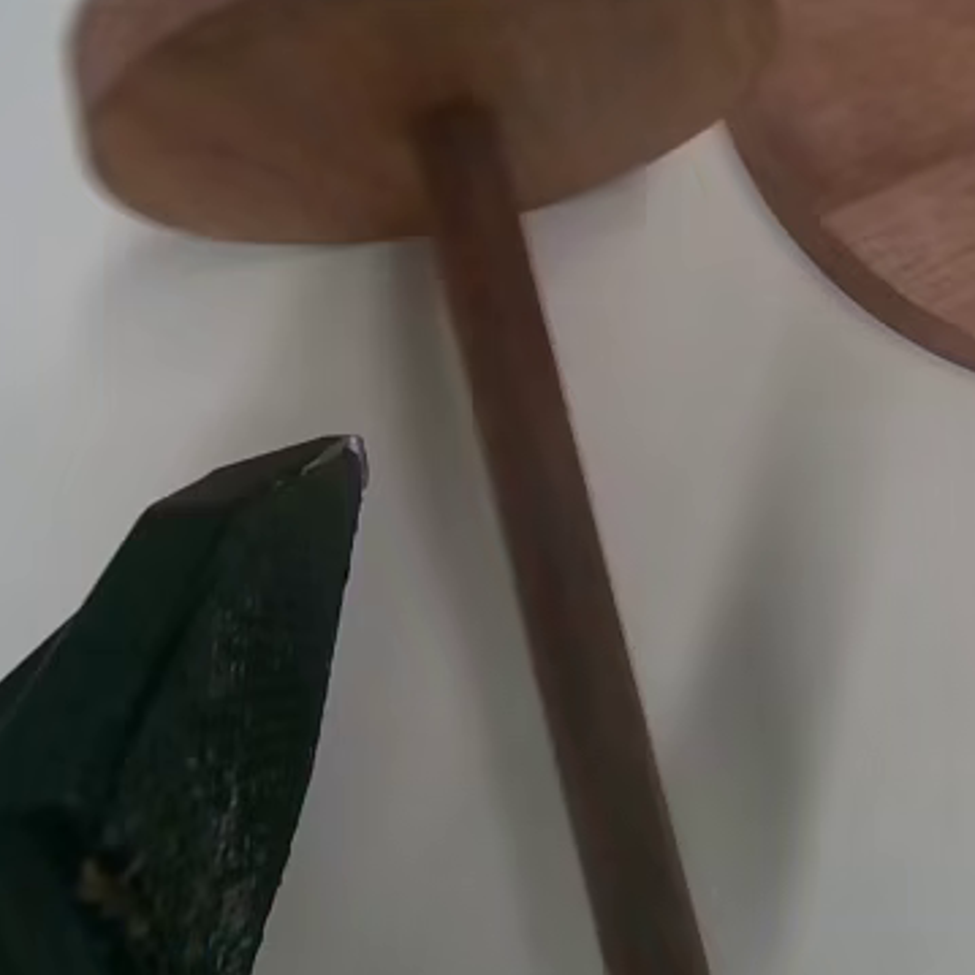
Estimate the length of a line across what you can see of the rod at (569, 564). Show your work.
Real size: about 1.1 cm
Endpoints: (514, 578), (604, 556)
Size in the image = sqrt((604 - 514)^2 + (578 - 556)^2) = 93 px
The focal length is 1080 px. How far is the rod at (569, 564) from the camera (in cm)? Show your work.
Depth = focal length * real size / size in the image = 1080 * 1.1 / 93 = 12.8 cm
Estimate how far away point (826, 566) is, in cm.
16.9
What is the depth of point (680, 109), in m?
0.15
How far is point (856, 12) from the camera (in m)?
0.19
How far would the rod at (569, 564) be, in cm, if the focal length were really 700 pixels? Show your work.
Depth = focal length * real size / size in the image = 700 * 1.1 / 93 = 8.3 cm
